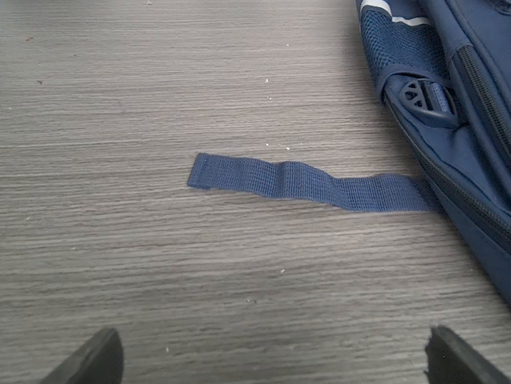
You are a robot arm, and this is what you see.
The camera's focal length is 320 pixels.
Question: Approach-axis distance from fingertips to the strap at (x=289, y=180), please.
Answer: 0.115 metres

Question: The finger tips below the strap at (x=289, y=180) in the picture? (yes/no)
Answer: yes

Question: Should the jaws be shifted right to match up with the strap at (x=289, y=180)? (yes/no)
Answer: yes

